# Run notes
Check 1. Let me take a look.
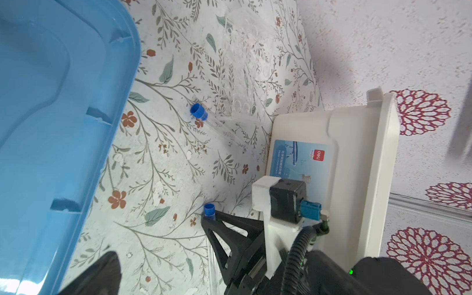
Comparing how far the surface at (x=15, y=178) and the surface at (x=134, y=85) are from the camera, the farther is the surface at (x=134, y=85).
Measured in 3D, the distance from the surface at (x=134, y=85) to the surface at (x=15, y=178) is 115 mm.
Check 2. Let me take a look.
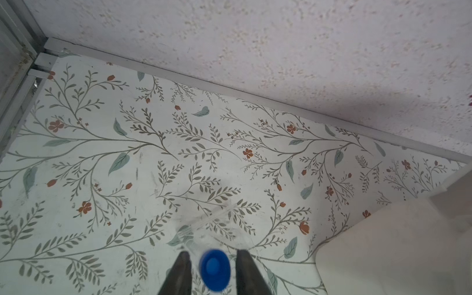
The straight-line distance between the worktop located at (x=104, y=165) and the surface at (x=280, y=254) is 253 mm.
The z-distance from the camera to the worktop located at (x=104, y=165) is 232 mm.
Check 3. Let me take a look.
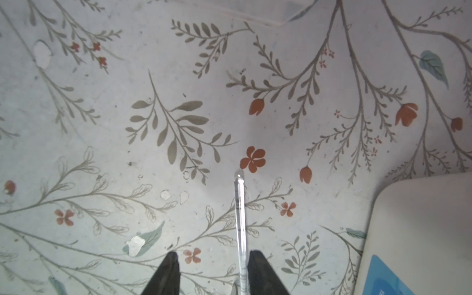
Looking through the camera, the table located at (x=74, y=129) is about 100 mm away.
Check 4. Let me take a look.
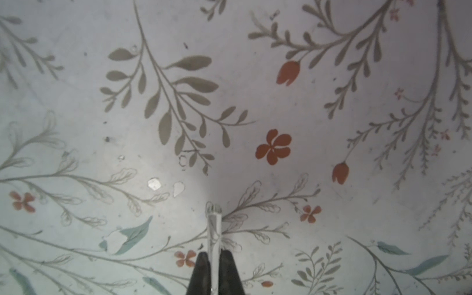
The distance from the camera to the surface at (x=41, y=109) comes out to 73 mm.
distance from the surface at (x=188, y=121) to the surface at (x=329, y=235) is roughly 104 mm
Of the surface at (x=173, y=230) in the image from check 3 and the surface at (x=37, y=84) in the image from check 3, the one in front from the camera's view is the surface at (x=37, y=84) in the image from check 3.
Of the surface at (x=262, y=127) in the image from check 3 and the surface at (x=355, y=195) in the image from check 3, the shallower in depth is the surface at (x=262, y=127) in the image from check 3.
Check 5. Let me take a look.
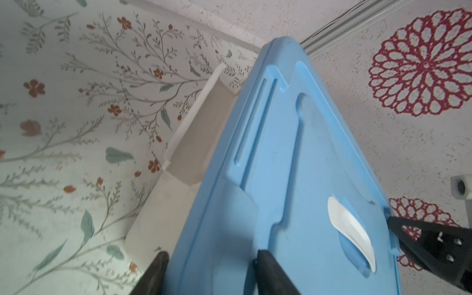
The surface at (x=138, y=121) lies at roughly 249 mm from the camera.
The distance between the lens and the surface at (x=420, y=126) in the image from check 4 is 104 mm.
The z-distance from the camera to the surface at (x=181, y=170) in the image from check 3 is 120 mm.
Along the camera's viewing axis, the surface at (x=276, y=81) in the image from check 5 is 146 mm out.
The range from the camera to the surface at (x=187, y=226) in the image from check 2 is 241 mm.
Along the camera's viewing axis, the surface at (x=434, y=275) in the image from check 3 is 110 mm out.
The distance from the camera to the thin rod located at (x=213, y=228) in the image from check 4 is 108 mm.
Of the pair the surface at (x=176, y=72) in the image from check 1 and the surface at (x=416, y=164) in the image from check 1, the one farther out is the surface at (x=416, y=164) in the image from check 1.
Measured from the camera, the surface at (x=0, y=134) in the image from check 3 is 93 mm away.
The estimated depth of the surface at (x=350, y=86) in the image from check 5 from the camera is 591 mm.
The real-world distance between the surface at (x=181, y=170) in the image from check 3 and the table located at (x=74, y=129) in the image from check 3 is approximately 63 mm.
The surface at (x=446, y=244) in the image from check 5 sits 294 mm from the camera.
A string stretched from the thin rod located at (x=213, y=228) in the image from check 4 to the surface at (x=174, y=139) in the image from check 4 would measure 53 mm.
